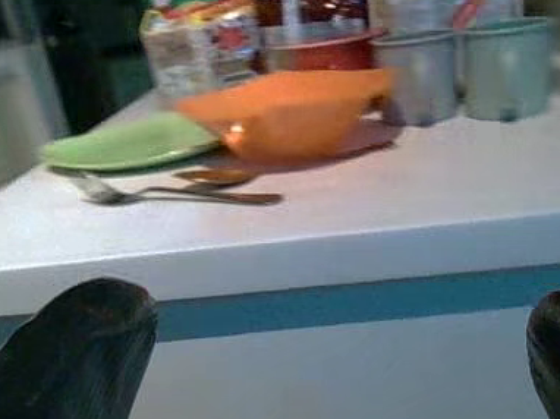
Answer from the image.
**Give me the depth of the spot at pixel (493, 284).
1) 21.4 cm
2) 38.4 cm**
2

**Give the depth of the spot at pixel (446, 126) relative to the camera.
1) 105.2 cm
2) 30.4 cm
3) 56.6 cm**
3

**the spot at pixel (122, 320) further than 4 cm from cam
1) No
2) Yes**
2

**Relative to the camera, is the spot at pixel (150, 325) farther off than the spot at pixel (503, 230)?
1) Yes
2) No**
2

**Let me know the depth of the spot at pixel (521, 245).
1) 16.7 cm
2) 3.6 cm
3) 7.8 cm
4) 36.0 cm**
4

